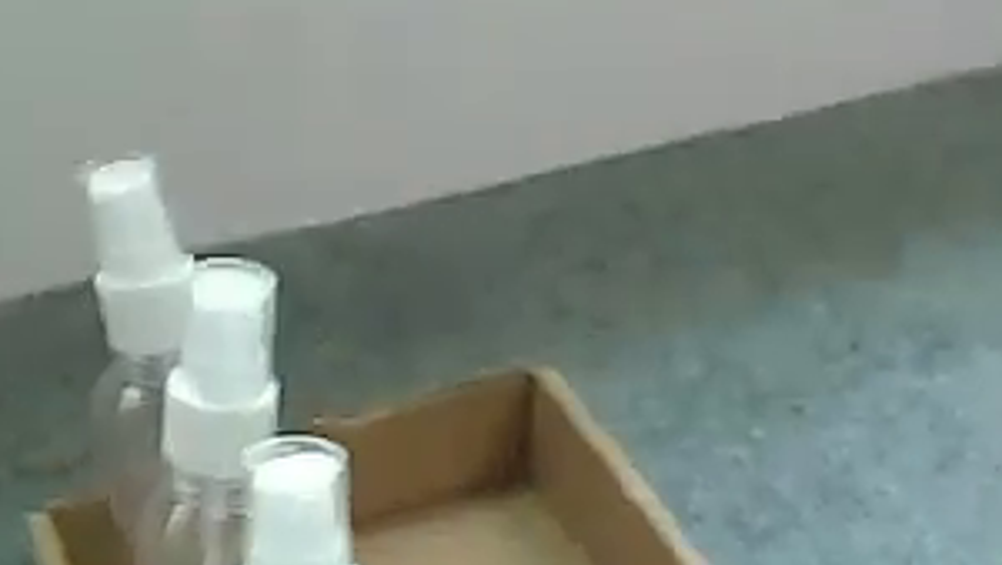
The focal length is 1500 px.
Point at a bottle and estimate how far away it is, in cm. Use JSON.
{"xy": [138, 285], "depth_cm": 32.7}
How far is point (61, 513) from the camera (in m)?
0.397
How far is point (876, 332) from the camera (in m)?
0.534
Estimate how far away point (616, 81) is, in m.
0.585
